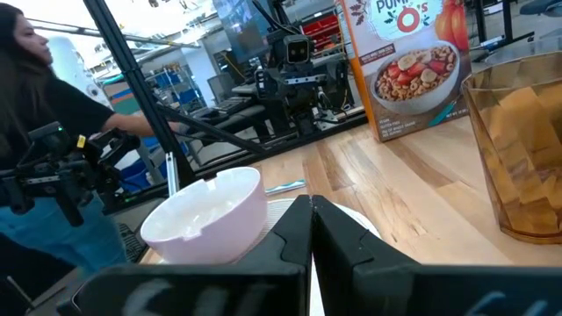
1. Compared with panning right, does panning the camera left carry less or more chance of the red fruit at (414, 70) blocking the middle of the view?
less
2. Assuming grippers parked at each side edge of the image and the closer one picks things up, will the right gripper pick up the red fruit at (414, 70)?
yes
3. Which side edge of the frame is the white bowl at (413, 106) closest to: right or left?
right
